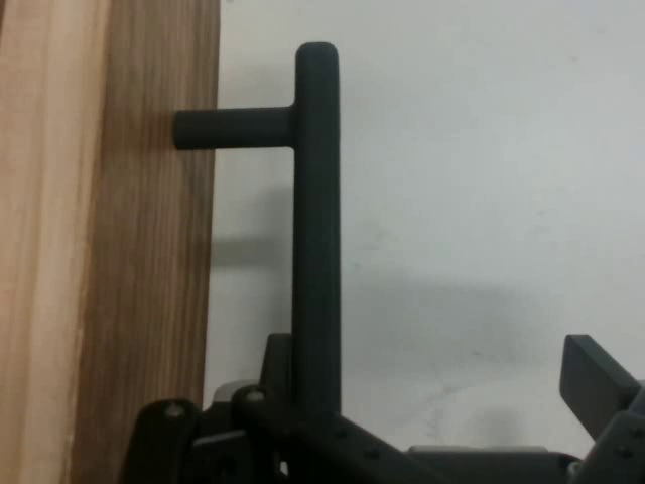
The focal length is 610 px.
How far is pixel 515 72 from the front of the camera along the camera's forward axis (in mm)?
283

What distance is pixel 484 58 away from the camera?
0.937 ft

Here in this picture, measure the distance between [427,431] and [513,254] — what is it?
8.2 centimetres

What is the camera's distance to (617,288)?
0.835 feet

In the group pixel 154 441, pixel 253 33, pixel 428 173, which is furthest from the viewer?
pixel 253 33

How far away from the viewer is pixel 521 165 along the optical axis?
271 millimetres

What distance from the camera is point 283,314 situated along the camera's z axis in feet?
0.869

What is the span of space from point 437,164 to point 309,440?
0.188m

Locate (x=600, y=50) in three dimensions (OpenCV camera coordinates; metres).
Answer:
(0.127, -0.087, 0.281)

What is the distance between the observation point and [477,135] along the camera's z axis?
27.7 centimetres

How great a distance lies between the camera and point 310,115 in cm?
17.6

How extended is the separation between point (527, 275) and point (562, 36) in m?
0.115

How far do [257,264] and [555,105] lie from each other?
15.2 centimetres

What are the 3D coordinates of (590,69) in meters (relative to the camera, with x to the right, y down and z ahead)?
(0.121, -0.078, 0.280)

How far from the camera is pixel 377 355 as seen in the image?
25.7 cm

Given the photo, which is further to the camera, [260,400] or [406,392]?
[406,392]

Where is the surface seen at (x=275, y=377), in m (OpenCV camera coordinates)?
(-0.012, 0.033, 0.149)

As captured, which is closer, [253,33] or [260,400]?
[260,400]

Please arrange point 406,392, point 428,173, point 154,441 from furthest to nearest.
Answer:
point 428,173 > point 406,392 > point 154,441

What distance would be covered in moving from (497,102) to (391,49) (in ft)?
0.183

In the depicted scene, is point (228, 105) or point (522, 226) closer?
point (522, 226)

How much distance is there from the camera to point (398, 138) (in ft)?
0.919

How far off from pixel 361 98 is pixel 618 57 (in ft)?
0.386
